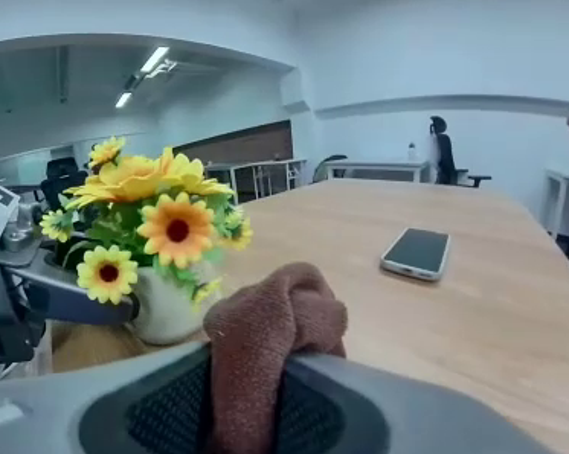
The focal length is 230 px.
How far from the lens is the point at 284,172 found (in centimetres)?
386.2

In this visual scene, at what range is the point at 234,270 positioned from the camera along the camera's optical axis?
326mm

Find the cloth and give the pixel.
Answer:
(269, 326)

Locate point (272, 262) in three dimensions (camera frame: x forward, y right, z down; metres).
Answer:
(0.342, -0.018, 0.054)

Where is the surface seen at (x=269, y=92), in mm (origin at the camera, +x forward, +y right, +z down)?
(3640, -201, -2327)

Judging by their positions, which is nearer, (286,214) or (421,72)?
(286,214)

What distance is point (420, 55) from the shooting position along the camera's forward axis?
217.6 cm

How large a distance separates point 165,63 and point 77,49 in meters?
1.670

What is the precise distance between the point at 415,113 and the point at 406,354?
10.396ft

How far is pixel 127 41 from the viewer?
1454 mm

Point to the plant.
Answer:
[151,224]

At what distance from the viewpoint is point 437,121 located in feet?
6.592

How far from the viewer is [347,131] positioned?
10.375 feet

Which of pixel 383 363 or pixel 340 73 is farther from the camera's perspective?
pixel 340 73

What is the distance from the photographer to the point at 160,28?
1.532 metres

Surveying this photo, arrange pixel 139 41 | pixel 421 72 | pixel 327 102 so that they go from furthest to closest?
1. pixel 327 102
2. pixel 421 72
3. pixel 139 41

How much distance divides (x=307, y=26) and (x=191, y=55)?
2.185 meters

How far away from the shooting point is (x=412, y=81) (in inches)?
92.91

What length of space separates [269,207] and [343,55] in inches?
123.31
